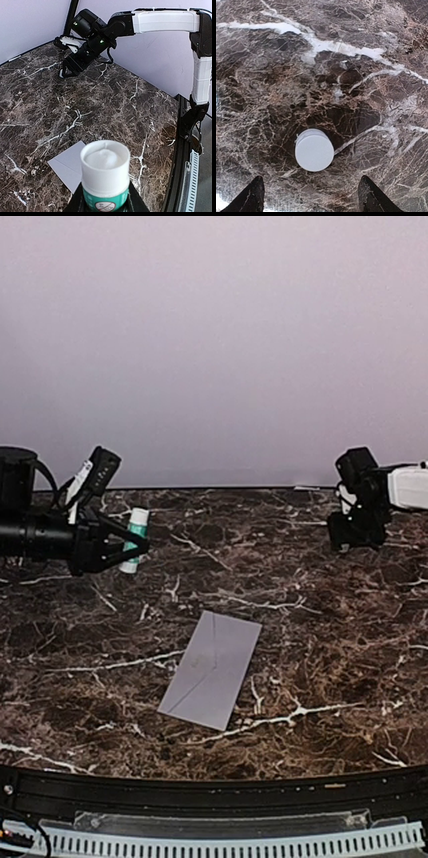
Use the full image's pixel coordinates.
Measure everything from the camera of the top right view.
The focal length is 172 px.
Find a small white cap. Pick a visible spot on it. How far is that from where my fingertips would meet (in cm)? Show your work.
Where the fingertips would meet: pixel (311, 184), depth: about 9.4 cm
Small white cap: pixel (314, 150), depth: about 9.8 cm
Forward = object depth - fingertip depth = 9.8 - 9.4 = 0.4 cm
Right of the fingertips: about 0.2 cm
Down from the fingertips: about -2.1 cm
Distance = sqrt(forward^2 + right^2 + down^2) = sqrt(0.4^2 + 0.2^2 + (-2.1)^2) = 2.1 cm
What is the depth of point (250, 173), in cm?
11.6
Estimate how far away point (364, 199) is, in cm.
8.2
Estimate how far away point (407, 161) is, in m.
0.122
